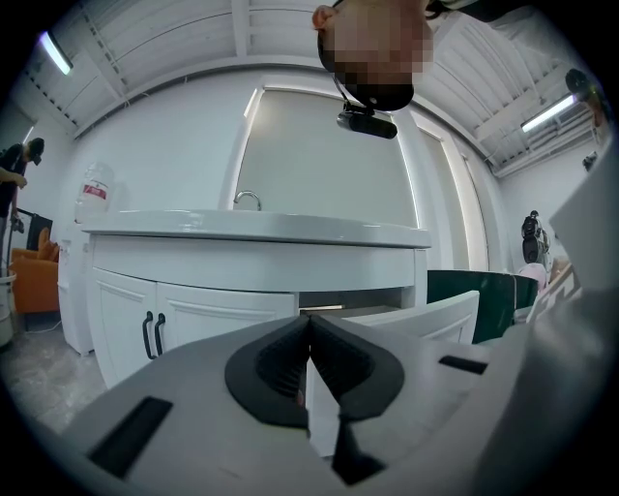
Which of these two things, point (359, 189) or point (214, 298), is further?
point (359, 189)

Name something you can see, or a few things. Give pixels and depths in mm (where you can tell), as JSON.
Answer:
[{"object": "white countertop", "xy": [252, 226], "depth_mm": 239}, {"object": "tap", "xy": [258, 201], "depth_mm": 669}, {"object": "bottle", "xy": [93, 189]}]

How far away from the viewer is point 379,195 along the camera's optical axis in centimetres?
108.4

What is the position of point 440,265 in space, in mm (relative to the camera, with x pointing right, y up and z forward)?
(1075, -158, 946)

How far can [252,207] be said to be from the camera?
2.978ft

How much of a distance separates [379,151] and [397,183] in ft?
1.180

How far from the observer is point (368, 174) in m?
1.093

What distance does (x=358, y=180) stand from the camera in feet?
3.500

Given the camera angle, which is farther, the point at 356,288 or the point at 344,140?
the point at 344,140

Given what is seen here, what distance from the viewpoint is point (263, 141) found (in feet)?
3.241

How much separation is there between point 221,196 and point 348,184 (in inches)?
34.65

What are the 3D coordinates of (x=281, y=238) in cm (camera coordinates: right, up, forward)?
(-4.7, 1.4, 25.3)

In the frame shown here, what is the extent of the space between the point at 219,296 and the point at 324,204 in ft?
2.920

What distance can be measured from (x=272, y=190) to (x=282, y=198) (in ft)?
0.308

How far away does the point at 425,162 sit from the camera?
1096 millimetres

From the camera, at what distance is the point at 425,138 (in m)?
1.383

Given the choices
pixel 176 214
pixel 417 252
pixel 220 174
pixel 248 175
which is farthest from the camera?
pixel 248 175

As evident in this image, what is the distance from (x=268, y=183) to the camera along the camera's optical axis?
946mm
